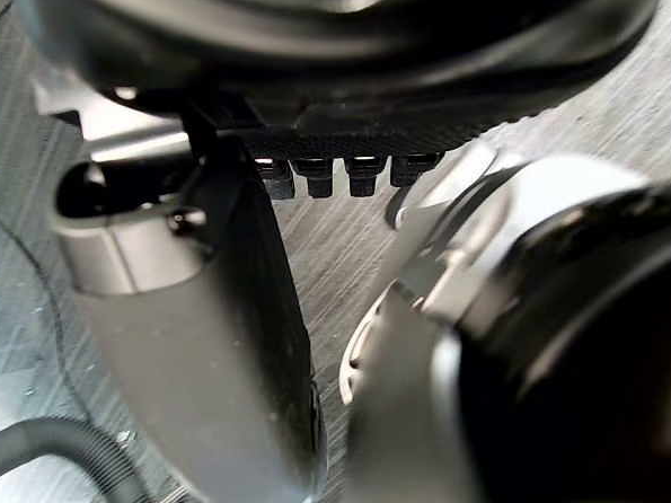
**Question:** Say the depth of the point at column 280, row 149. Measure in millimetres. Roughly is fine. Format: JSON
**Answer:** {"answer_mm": 81}

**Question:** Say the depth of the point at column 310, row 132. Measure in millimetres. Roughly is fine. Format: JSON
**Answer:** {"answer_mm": 65}

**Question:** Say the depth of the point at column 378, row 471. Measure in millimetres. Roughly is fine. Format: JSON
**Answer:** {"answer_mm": 84}

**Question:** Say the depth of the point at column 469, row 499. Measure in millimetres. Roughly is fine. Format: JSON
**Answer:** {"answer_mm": 66}

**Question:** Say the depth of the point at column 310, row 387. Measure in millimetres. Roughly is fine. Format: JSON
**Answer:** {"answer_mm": 83}

